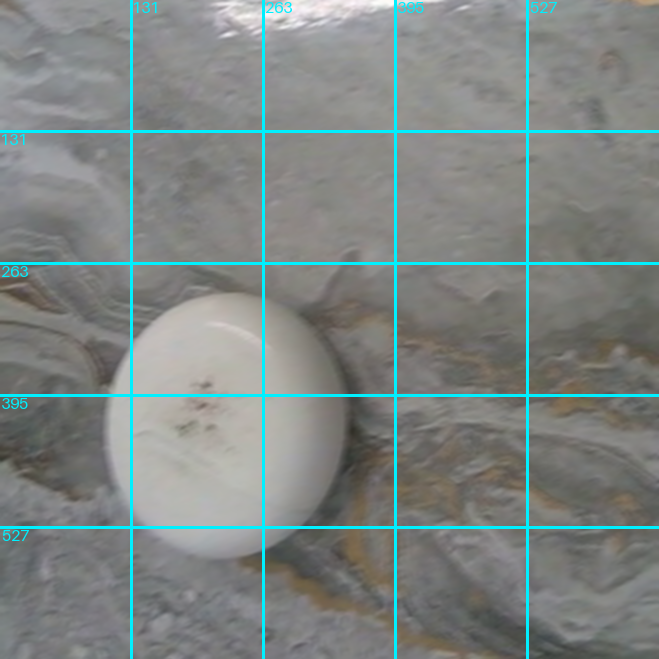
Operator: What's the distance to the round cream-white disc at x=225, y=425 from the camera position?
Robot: 5 inches.
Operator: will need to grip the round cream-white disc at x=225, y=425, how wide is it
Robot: 2 inches.
